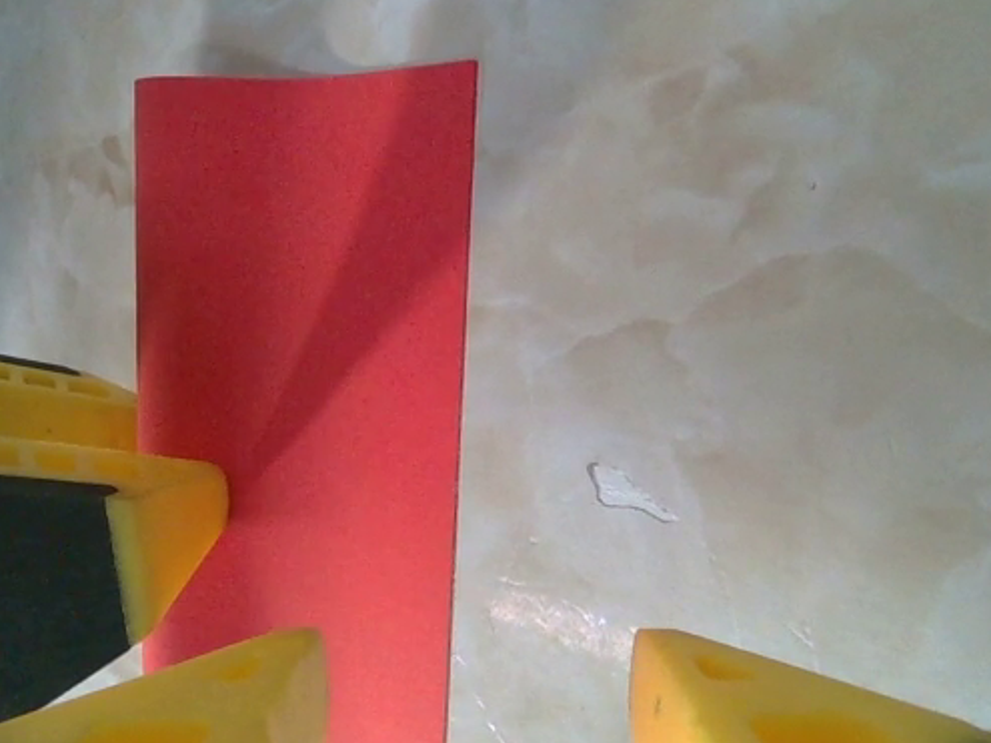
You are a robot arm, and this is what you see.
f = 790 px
1. Please give the three-axis offset from the jaws to the red sheet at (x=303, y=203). Answer in centimeters.
Left by 3.9 centimeters, up by 2.9 centimeters, forward by 10.8 centimeters.
